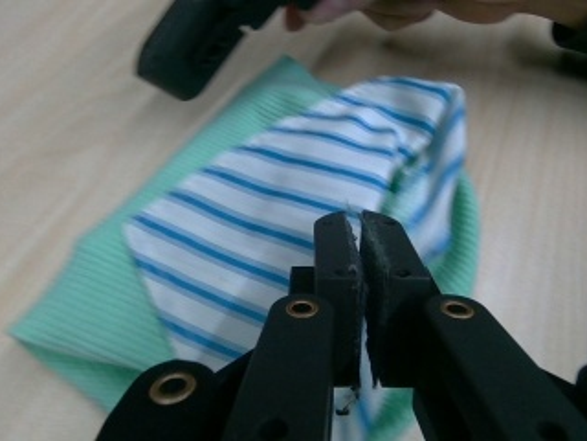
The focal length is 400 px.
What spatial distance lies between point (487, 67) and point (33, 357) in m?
0.275

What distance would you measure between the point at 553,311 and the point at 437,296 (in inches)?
5.07

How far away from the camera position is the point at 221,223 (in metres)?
0.164

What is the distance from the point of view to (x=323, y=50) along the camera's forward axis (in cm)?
23.9

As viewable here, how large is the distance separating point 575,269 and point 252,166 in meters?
0.156

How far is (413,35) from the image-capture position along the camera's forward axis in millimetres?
251

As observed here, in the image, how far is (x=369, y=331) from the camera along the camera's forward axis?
8.4 centimetres

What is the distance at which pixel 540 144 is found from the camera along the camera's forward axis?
21.4 cm

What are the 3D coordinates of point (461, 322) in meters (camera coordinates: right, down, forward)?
(0.028, 0.017, 0.066)

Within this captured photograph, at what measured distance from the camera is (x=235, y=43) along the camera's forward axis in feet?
0.524

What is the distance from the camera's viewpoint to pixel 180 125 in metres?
0.202

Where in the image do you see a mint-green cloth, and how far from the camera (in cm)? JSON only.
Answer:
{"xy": [87, 304], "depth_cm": 14.9}

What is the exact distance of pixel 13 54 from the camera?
0.218 meters

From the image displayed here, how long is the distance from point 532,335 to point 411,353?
0.117 m

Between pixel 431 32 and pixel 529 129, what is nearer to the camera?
pixel 529 129

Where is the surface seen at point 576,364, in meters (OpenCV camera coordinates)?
(0.117, 0.059, 0.155)

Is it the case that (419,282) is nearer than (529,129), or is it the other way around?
(419,282)
